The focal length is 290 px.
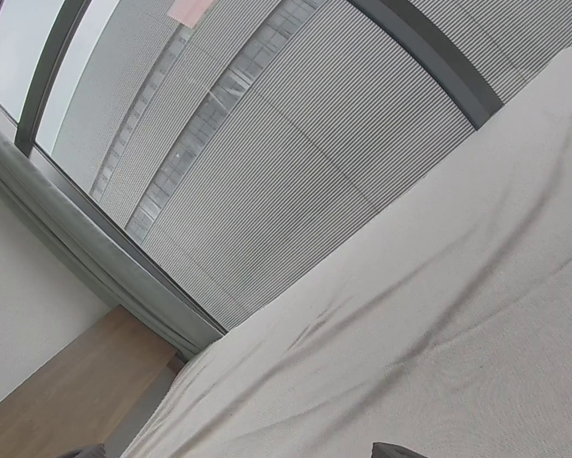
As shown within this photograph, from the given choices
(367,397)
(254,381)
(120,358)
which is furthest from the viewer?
(120,358)

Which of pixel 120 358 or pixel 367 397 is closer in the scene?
pixel 367 397

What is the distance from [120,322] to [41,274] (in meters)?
0.500

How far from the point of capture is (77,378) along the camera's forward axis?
0.844 metres

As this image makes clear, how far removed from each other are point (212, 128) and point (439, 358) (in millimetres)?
1120

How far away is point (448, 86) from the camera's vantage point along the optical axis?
896 millimetres

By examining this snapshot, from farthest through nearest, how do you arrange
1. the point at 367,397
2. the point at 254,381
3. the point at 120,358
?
1. the point at 120,358
2. the point at 254,381
3. the point at 367,397

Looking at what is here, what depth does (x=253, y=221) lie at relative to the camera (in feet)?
3.929

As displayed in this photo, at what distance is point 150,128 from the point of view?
3.892 ft

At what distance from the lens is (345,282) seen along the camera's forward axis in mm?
636

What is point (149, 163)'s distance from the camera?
1231 millimetres

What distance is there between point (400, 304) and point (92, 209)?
150.1cm

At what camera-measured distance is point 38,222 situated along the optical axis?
1181 mm

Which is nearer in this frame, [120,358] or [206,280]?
[120,358]

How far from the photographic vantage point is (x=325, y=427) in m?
0.275

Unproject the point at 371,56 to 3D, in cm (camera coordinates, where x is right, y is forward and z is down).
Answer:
(30.6, 96.7, -60.7)

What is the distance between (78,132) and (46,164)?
0.971ft

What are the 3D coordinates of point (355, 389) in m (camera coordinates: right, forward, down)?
(0.088, 0.301, 0.183)

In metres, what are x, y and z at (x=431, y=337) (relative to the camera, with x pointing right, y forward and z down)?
(0.163, 0.287, 0.109)

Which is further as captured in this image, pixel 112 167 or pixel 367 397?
pixel 112 167

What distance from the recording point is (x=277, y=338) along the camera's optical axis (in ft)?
2.169

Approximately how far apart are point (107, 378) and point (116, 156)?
1.033m

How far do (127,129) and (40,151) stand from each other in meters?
0.681
